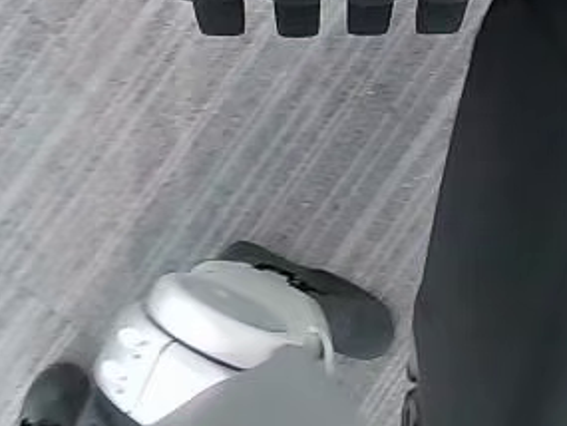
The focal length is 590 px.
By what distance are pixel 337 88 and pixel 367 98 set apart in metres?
0.032

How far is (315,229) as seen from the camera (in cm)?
61.7

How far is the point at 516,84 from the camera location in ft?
0.190

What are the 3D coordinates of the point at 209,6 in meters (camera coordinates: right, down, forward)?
(-0.017, -0.049, 0.139)

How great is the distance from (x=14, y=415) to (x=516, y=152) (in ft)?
2.369

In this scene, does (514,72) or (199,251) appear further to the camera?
(199,251)

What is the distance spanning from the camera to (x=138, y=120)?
0.600 m

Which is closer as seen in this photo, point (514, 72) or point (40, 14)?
point (514, 72)

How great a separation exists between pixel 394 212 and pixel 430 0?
498 millimetres

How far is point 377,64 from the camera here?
588mm

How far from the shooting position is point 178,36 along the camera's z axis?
58.4 centimetres

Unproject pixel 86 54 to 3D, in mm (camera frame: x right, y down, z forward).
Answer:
(-194, -158, 589)

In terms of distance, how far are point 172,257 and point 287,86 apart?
8.42 inches

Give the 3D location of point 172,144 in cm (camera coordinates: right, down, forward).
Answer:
(-11.1, -7.0, 60.4)

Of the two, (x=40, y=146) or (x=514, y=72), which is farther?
(x=40, y=146)

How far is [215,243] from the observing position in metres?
0.624

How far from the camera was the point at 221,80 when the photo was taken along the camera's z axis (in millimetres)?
591

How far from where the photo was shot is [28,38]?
0.587 metres

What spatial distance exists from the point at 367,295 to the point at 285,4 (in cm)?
51.2

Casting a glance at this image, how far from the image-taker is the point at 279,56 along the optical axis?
1.923 ft
